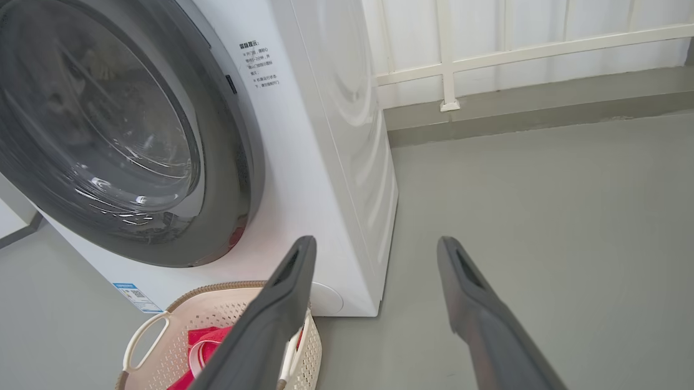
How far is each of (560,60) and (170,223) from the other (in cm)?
125.0

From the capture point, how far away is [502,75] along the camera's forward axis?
1081 millimetres

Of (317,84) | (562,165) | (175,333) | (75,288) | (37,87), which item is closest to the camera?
(317,84)

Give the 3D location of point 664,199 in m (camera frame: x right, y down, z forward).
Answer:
(0.643, 0.009, 0.563)

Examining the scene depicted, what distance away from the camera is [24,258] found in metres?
1.215

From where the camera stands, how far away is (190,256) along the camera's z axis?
473 mm

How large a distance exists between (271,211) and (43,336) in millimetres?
827

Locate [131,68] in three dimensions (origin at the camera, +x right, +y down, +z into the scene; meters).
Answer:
(-0.257, -0.151, 0.372)

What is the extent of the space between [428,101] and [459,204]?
0.542m

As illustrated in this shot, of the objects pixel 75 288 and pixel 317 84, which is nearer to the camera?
pixel 317 84

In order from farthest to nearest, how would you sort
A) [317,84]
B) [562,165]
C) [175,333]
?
[562,165]
[175,333]
[317,84]

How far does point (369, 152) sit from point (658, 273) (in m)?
0.519

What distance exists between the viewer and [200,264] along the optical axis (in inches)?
19.02

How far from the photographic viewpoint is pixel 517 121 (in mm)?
937

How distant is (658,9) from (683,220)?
2.424 ft

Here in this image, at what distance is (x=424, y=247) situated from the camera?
658mm

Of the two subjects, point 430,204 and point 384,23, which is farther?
point 384,23

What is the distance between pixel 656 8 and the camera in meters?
0.812

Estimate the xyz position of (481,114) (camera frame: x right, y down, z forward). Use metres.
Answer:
(0.444, -0.267, 0.986)

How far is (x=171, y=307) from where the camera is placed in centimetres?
53.6

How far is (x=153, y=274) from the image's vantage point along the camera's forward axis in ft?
1.968

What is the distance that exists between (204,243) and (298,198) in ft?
0.520

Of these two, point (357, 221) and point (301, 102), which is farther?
point (357, 221)
